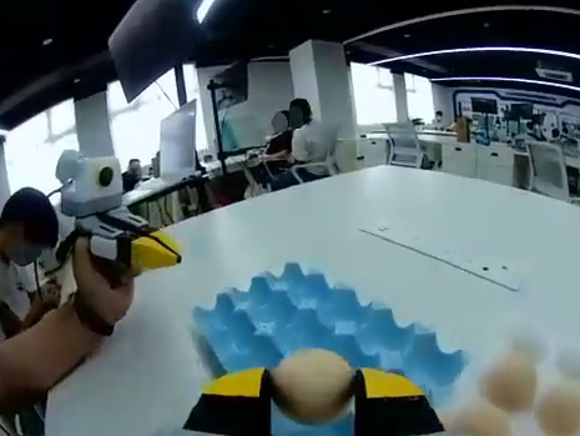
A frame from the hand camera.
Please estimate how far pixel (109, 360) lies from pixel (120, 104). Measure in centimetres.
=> Approx. 468.9 centimetres
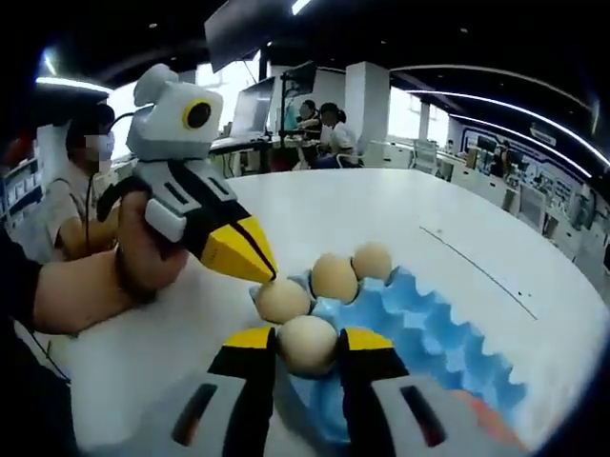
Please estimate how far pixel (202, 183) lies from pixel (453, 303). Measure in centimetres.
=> Approx. 27.7 centimetres
